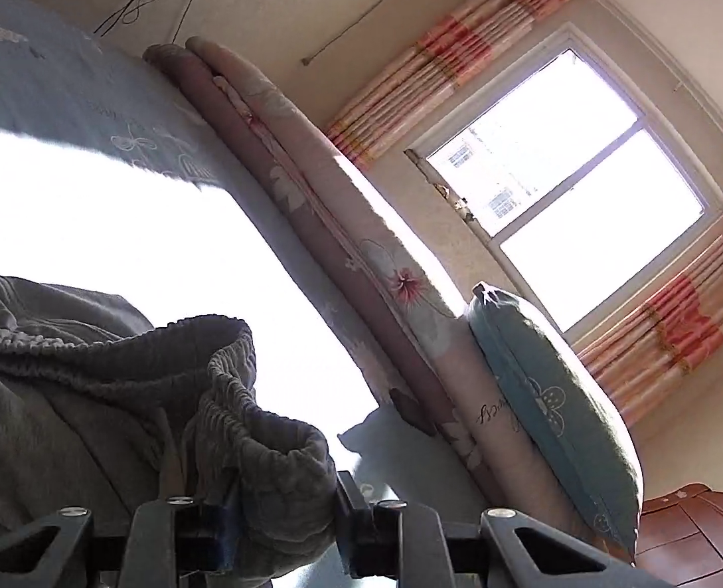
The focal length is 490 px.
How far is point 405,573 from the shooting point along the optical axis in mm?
67

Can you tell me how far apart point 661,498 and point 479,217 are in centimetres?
169.5

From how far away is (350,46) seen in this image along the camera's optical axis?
2416mm

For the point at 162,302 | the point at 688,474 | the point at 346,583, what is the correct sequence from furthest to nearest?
the point at 688,474, the point at 162,302, the point at 346,583

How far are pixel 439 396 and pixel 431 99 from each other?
75.57 inches

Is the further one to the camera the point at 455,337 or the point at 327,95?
the point at 327,95

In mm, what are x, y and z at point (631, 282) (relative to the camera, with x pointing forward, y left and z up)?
(2383, -1462, 110)

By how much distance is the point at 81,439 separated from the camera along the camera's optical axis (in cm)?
17.2

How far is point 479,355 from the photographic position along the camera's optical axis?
1.02m

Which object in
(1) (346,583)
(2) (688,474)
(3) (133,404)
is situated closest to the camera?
(3) (133,404)

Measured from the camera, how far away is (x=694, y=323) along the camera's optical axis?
2.14 m

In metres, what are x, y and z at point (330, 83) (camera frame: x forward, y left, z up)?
(2.506, 0.131, 1.149)

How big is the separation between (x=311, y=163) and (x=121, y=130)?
0.53 meters

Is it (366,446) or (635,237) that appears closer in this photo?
(366,446)

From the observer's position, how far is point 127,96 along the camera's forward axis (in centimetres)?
83.4

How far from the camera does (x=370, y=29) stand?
94.35 inches

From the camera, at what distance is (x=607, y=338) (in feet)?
7.30

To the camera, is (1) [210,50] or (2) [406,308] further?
(1) [210,50]

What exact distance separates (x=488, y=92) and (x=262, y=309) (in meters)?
2.41

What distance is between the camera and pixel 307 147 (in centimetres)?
116.6

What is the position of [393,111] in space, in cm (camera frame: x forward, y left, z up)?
(250.0, -19.1, 97.4)

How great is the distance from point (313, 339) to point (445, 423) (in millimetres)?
411

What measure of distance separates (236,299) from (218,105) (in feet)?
2.53
